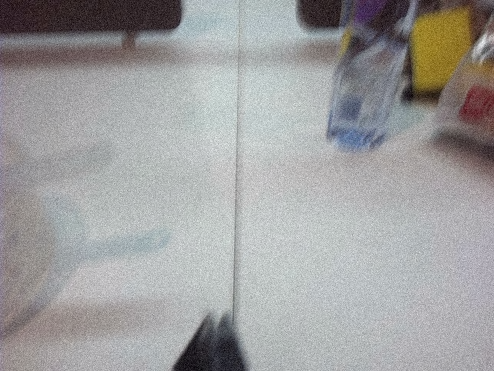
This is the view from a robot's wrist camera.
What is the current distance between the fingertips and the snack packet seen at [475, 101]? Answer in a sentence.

The Euclidean distance from the gripper fingertips to the snack packet seen at [475, 101] is 35.0 cm.

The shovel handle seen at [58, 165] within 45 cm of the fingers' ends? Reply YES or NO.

YES

